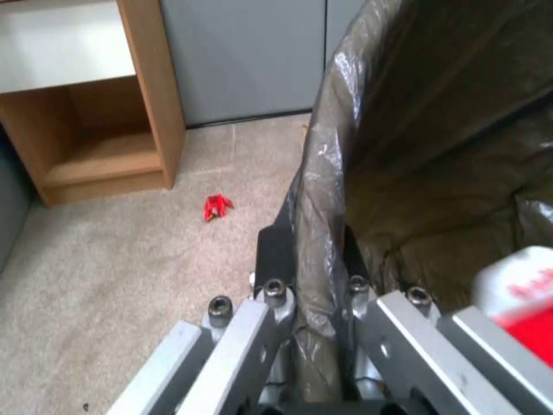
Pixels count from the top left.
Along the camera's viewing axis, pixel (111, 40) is 71 cm out.
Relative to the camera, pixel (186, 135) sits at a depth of 116 cm.
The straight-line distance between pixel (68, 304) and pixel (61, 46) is 47 cm.
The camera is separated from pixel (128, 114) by 112 cm.
